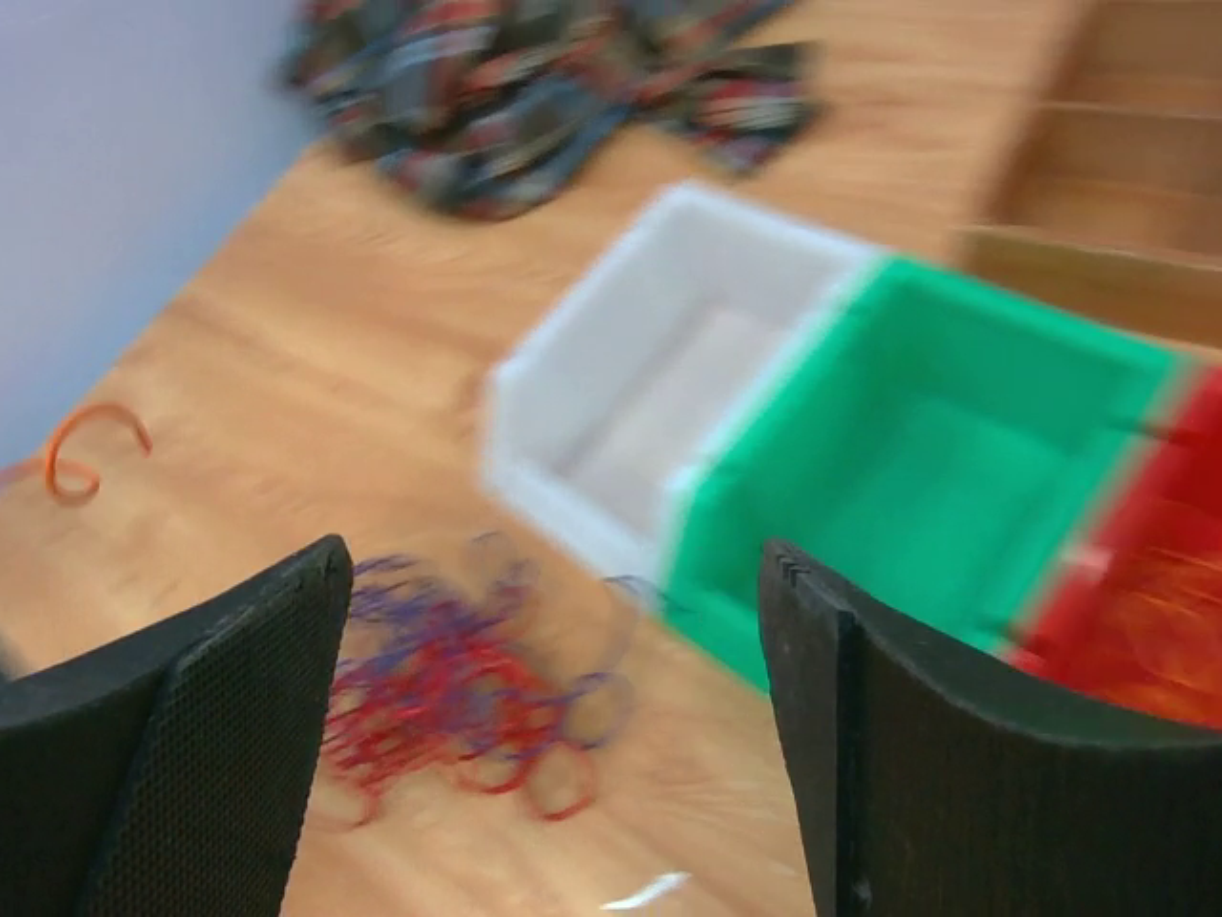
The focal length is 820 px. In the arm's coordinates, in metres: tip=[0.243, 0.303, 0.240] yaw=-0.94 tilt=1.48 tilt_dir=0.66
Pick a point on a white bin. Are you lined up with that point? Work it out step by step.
White bin: at (627, 390)
Spot straight below the gripper: (758, 812)
Error right in the picture ~ -0.045 m
Error up in the picture ~ 0.217 m
Picture right, in the arm's axes = (cos(yaw), sin(yaw)) = (cos(-0.94), sin(-0.94)) = (0.590, -0.808)
Picture up, in the arm's axes = (-sin(yaw), cos(yaw)) = (0.808, 0.590)
Move = error right * picture right + error up * picture up = -0.045 * (0.590, -0.808) + 0.217 * (0.808, 0.590) = (0.149, 0.164) m
New position = tip + move = (0.243, 0.303) + (0.149, 0.164) = (0.392, 0.467) m
Length of the move = sqrt(0.149**2 + 0.164**2) = 0.222 m
Lined up (within 0.02 m)? 0.222 >= 0.02, so no
